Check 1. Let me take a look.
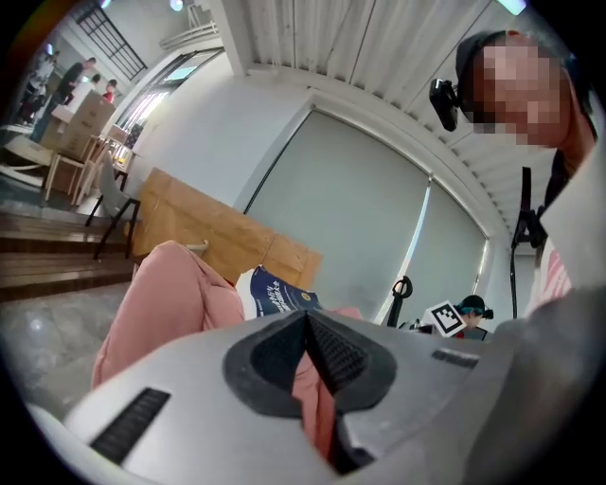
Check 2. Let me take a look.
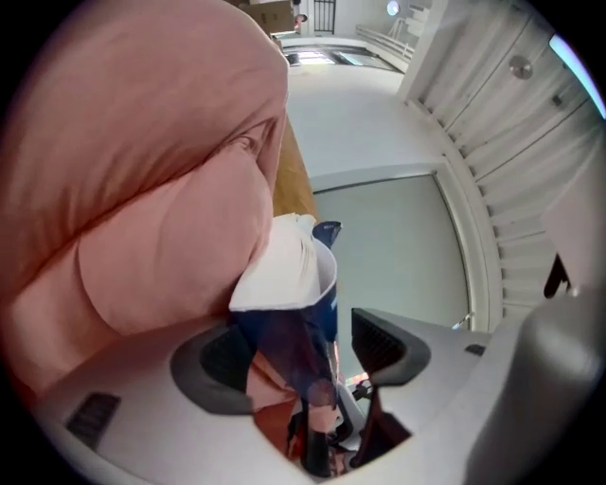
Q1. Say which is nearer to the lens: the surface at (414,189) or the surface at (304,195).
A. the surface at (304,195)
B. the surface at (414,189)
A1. A

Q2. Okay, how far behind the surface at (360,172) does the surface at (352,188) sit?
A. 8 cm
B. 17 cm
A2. B

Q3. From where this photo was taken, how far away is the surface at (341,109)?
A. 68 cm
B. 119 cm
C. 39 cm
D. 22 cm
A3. B

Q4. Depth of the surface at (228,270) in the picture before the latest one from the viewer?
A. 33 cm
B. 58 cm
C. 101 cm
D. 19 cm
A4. C

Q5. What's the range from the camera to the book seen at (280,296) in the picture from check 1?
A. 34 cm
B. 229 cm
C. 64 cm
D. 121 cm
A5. A

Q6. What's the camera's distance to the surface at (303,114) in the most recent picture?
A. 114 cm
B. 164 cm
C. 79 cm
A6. A

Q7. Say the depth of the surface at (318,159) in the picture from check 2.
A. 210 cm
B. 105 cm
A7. B

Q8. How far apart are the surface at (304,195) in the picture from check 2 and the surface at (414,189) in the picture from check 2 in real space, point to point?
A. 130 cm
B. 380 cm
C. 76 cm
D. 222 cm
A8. A

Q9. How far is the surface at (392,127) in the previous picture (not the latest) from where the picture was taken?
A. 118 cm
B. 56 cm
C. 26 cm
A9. A

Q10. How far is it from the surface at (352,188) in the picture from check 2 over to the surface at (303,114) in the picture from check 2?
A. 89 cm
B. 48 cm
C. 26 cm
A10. A

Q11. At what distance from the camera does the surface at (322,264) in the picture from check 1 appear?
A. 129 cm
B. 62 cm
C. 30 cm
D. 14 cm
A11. A

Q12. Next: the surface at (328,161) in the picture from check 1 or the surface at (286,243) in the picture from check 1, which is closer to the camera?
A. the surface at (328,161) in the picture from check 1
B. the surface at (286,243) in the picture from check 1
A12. B

